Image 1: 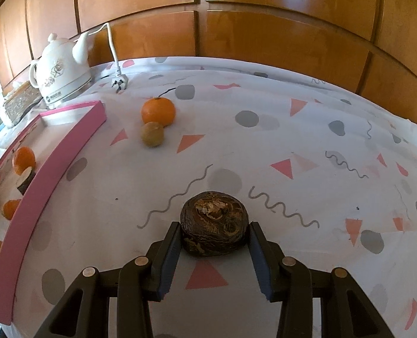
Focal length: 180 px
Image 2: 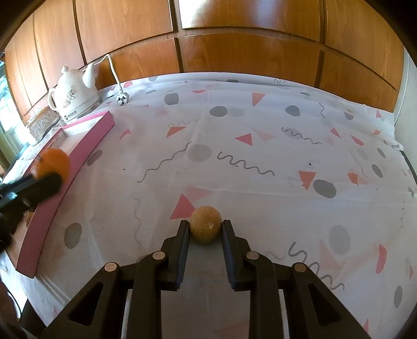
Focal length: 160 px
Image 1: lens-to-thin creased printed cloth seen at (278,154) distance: 18 cm
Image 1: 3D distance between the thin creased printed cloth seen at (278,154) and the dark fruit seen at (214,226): 11 cm
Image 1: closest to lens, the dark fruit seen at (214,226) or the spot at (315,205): the dark fruit seen at (214,226)
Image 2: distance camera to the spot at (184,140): 20 cm
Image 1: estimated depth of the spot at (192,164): 17 cm
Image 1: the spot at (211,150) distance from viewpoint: 18 cm
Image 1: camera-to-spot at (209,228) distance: 10 cm
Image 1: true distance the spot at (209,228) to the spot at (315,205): 10 cm
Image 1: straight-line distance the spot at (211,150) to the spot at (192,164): 3 cm
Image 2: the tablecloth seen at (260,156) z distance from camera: 18 cm
